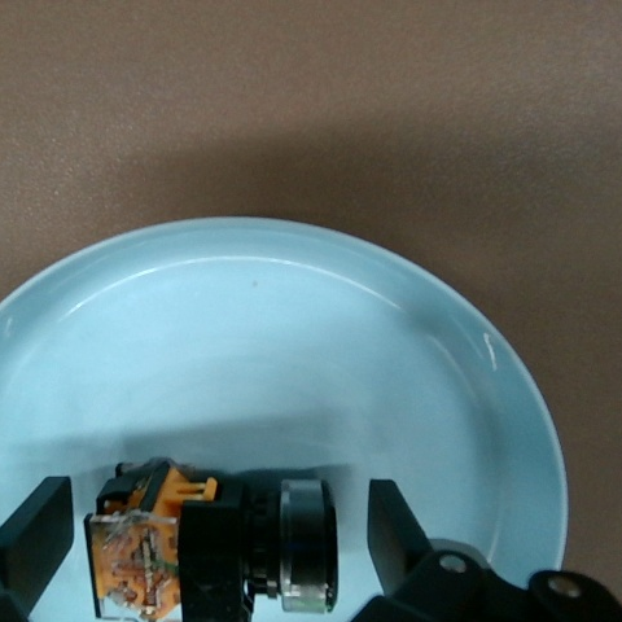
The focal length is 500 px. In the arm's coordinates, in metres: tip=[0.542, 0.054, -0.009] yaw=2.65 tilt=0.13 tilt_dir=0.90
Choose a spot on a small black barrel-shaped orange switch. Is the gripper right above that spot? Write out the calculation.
Small black barrel-shaped orange switch: at (209, 544)
Spot straight below the gripper: (220, 506)
Gap right in the image ≈ 0.000 m
Gap up in the image ≈ 0.010 m (measured in the arm's xy plane; from this camera angle, the point appears below the landing spot)
Image right, in the arm's axes = (cos(yaw), sin(yaw)) = (cos(2.65), sin(2.65)) = (-0.882, 0.472)
Image up, in the arm's axes = (-sin(yaw), cos(yaw)) = (-0.472, -0.882)
Move = gap right * image right + gap up * image up = 0.000 * (-0.882, 0.472) + 0.010 * (-0.472, -0.882) = (-0.005, -0.009) m
New position = tip + move = (0.542, 0.054) + (-0.005, -0.009) = (0.537, 0.045) m
Distance to move = sqrt((-0.005)^2 + (-0.009)^2) = 0.010 m
Lined up (within 0.02 m)? 0.010 < 0.02, so yes
